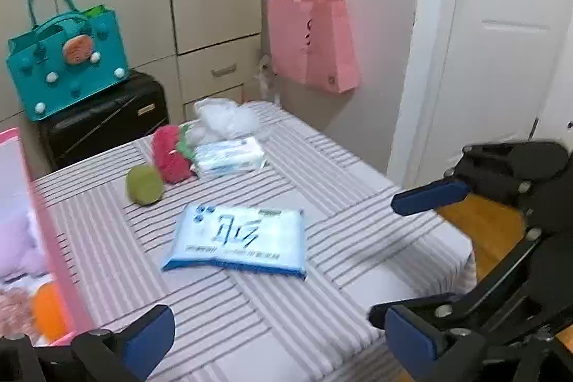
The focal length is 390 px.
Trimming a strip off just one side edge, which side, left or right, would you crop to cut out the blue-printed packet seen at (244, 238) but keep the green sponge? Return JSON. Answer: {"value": "right"}
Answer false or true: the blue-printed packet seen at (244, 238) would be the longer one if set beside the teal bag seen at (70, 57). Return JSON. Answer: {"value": "false"}
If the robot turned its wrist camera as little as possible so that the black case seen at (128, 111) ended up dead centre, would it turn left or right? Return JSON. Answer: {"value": "left"}
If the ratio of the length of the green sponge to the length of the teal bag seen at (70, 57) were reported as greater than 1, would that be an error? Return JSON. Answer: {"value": "yes"}
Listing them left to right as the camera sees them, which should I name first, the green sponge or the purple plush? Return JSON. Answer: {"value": "the purple plush"}
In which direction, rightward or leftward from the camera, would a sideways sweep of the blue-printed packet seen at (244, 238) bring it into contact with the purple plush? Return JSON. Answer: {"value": "leftward"}
